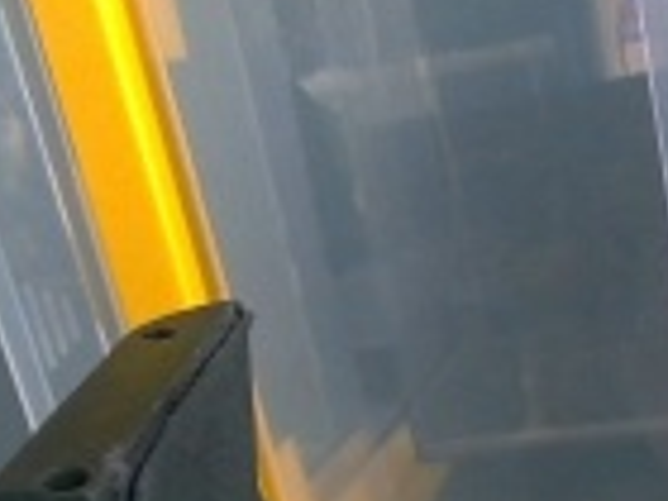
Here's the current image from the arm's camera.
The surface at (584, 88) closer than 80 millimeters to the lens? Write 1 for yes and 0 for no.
0
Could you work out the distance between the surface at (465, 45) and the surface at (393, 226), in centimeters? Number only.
2.6
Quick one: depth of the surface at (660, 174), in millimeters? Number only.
125
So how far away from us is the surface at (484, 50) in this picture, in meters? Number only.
0.131
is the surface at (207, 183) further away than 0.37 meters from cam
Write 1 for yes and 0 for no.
0
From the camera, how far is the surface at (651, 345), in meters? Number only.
0.131
